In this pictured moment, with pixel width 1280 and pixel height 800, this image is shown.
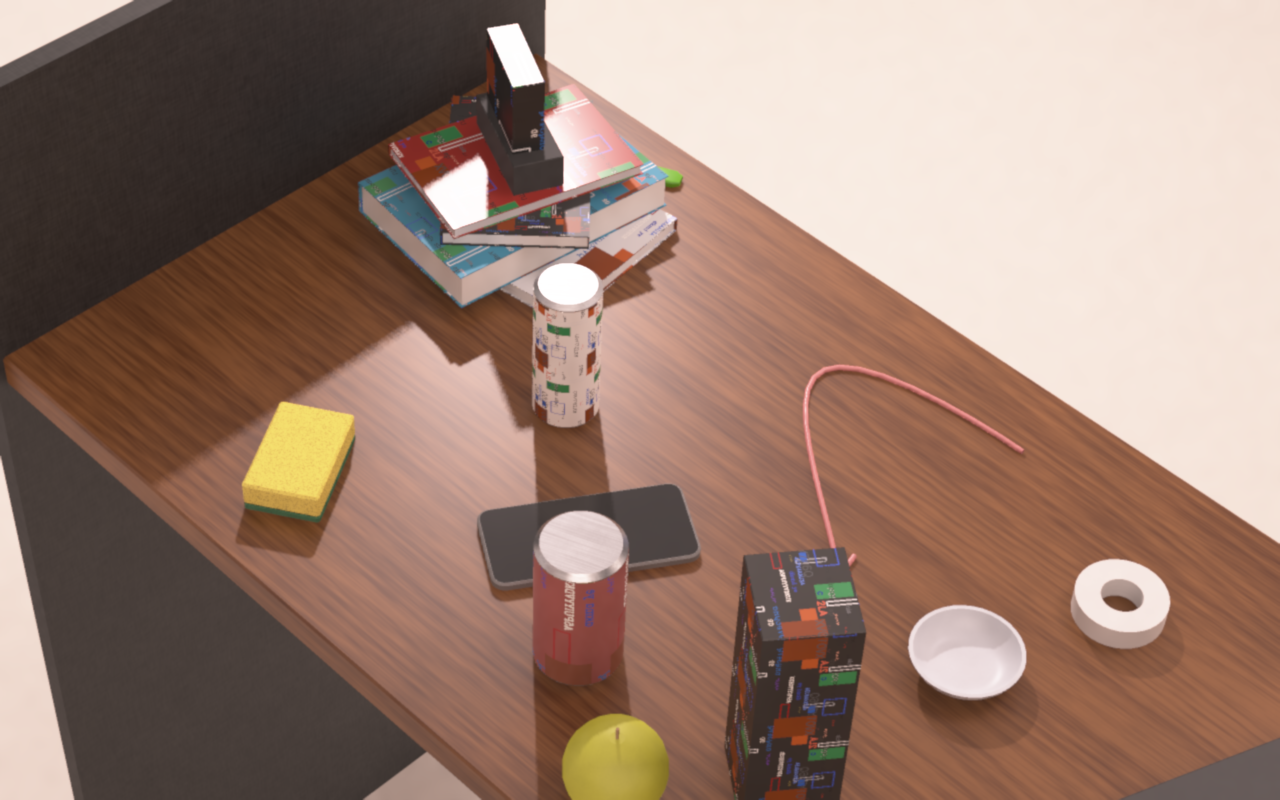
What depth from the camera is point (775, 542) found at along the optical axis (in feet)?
6.188

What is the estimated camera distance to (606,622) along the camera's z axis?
173.7cm

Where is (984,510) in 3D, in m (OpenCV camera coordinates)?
(0.266, 0.085, 1.917)

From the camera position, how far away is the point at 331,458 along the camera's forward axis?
189.3 centimetres

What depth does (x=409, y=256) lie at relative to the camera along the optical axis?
2075 millimetres

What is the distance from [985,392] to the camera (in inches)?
79.04

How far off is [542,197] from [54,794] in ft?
3.735

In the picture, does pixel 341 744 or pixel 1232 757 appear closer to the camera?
pixel 1232 757

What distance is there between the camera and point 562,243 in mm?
2039

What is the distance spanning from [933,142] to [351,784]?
1.429m

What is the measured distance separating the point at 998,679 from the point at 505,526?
0.385 m

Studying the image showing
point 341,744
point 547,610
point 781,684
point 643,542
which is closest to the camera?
point 781,684

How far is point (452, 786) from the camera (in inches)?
111.69

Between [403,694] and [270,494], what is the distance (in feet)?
0.665

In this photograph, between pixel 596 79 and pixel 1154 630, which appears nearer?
pixel 1154 630

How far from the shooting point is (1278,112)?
3.760m

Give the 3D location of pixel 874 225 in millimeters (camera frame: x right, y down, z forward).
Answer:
(334, -249, 3545)

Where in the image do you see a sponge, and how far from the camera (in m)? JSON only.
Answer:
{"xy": [299, 462], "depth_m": 1.889}
